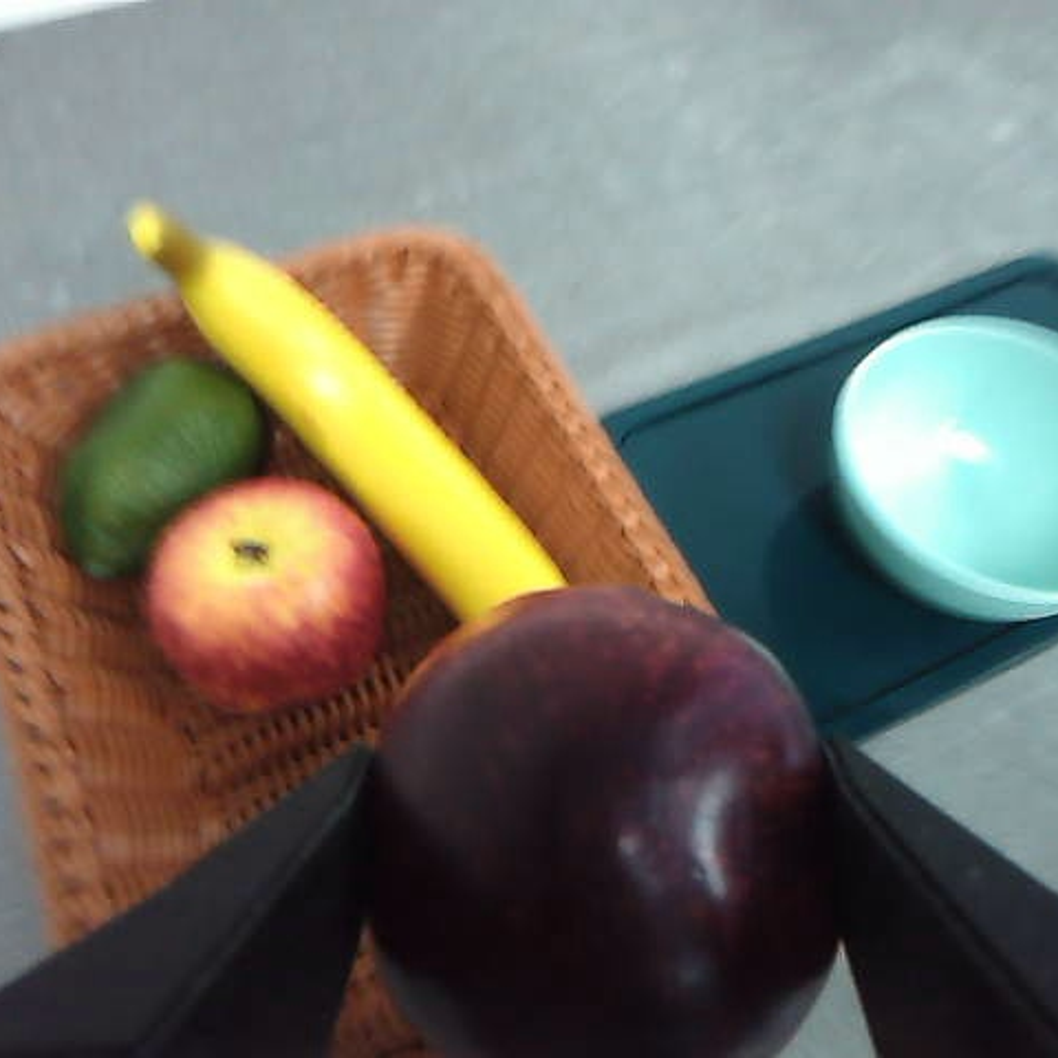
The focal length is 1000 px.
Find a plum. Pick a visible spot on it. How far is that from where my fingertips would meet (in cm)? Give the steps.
Where the fingertips would meet: pixel (610, 771), depth ≈ 12.3 cm
Plum: pixel (605, 825), depth ≈ 9.2 cm
Forward = object depth - fingertip depth = 9.2 - 12.3 = -3.1 cm
Right of the fingertips ≈ -0.1 cm
Down from the fingertips ≈ -0.3 cm
Straight-line distance = √(forward² + right² + down²) = √((-3.1)² + (-0.1)² + (-0.3)²) = 3.1 cm
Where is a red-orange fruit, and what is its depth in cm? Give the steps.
Pixel: (263, 591)
Edges: (237, 485), (292, 703)
Size in the image = √((292 - 237)² + (703 - 485)²) = 225 px
Real size ≈ 6.9 cm
Distance = focal length · real size / size in the image = 1000 · 6.9 / 225 = 30.7 cm
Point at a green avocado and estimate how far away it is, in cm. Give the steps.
Pixel: (159, 450)
Edges: (64, 534), (242, 383)
Size in the image = √((242 - 64)² + (534 - 383)²) = 233 px
Real size ≈ 7.5 cm
Distance = focal length · real size / size in the image = 1000 · 7.5 / 233 = 32.2 cm
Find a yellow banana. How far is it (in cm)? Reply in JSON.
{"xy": [347, 413], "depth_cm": 33.6}
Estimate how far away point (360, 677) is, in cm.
34.6
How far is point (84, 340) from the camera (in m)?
0.349
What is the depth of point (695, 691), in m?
0.100
